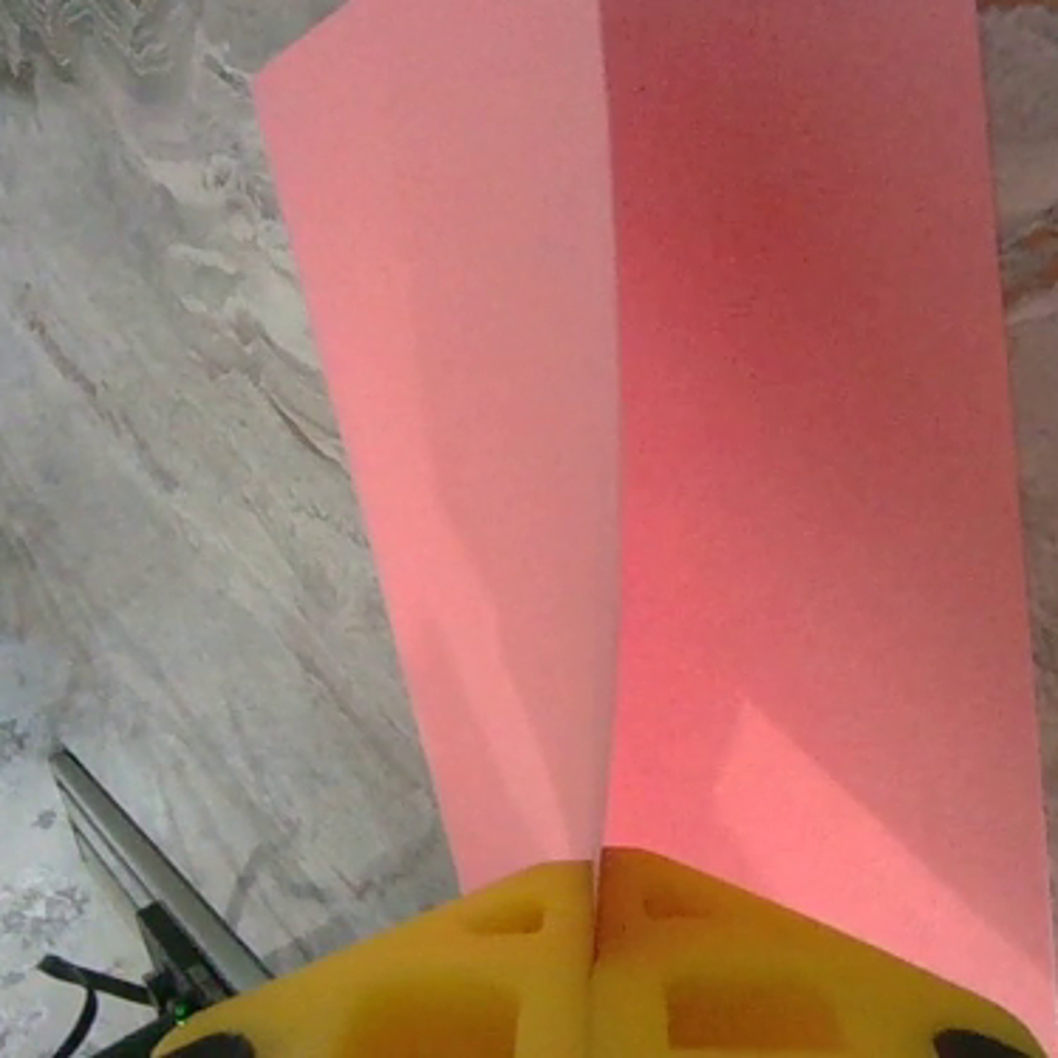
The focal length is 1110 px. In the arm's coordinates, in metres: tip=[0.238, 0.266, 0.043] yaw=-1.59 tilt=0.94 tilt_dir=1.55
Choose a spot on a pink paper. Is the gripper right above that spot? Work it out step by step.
Pink paper: at (437, 123)
Spot straight below the gripper: (814, 781)
Offset right in the picture: about -0.058 m
Offset up in the picture: about 0.057 m
Picture right, in the arm's axes = (cos(yaw), sin(yaw)) = (cos(-1.59), sin(-1.59)) = (-0.019, -1.000)
Picture up, in the arm's axes = (-sin(yaw), cos(yaw)) = (1.000, -0.019)
Move = offset right * picture right + offset up * picture up = -0.058 * (-0.019, -1.000) + 0.057 * (1.000, -0.019) = (0.058, 0.057) m
Target = tip + move = (0.238, 0.266) + (0.058, 0.057) = (0.296, 0.323) m
Distance to move = sqrt(0.058^2 + 0.057^2) = 0.081 m
Lined up (within 0.02 m)? 0.081 >= 0.02, so no
